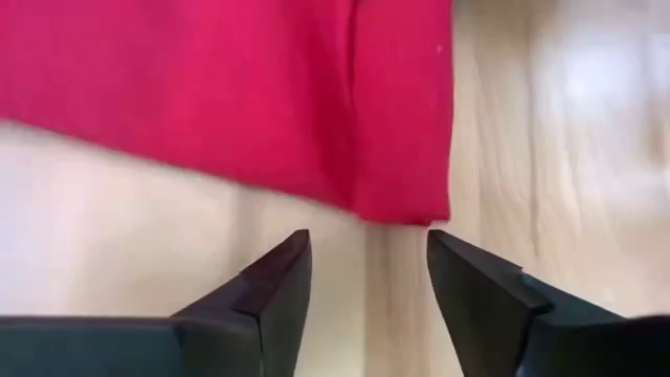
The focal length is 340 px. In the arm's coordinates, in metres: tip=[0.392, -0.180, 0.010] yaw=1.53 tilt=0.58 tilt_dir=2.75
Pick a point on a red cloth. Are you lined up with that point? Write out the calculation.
Red cloth: pixel (283, 94)
Spot straight below the gripper: (353, 252)
Offset right in the image ≈ -0.028 m
Offset up in the image ≈ 0.062 m
Image right, in the arm's axes = (cos(yaw), sin(yaw)) = (cos(1.53), sin(1.53)) = (0.041, 0.999)
Image up, in the arm's axes = (-sin(yaw), cos(yaw)) = (-0.999, 0.041)
Move = offset right × image right + offset up × image up = -0.028 × (0.041, 0.999) + 0.062 × (-0.999, 0.041) = (-0.063, -0.025) m
New position = tip + move = (0.392, -0.180) + (-0.063, -0.025) = (0.329, -0.205) m
Distance to move = √((-0.063)² + (-0.025)²) = 0.068 m
Lined up (within 0.02 m)? 0.068 ≥ 0.02, so no
